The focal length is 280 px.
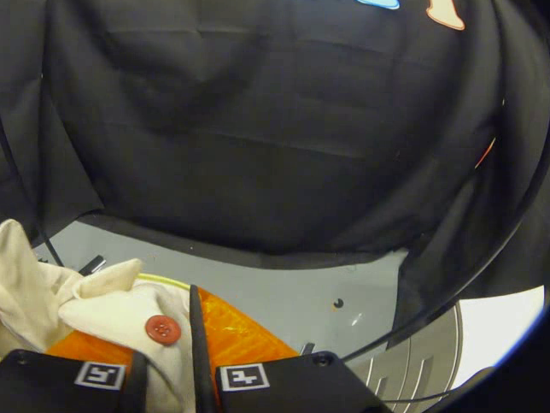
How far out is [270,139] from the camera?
20.63 inches

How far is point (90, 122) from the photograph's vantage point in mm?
484

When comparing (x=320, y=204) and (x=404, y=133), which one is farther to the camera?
(x=320, y=204)

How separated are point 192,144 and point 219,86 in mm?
149

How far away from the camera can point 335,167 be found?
0.561 meters

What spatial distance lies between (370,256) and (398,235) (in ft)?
0.314

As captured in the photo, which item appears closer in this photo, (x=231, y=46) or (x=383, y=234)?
(x=231, y=46)

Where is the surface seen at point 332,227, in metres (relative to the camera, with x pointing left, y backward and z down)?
(-0.142, -0.657, 0.059)

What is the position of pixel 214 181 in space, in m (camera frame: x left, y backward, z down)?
(0.130, -0.582, -0.061)

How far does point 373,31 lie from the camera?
1.282 feet

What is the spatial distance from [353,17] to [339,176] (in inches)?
14.03

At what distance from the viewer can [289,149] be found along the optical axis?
1.759 feet

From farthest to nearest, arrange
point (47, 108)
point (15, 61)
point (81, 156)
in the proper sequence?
1. point (81, 156)
2. point (47, 108)
3. point (15, 61)

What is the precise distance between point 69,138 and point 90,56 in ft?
0.811

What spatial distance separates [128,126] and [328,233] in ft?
1.767

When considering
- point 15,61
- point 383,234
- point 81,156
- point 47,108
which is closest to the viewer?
point 15,61

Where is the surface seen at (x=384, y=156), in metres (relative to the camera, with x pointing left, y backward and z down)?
(-0.241, -0.549, -0.106)

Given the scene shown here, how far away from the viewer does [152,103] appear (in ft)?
1.550

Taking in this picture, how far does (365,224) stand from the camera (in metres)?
0.653

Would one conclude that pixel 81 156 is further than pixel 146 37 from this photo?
Yes

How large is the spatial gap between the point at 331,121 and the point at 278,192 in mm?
203

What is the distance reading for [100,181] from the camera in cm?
58.8

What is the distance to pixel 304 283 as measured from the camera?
592mm
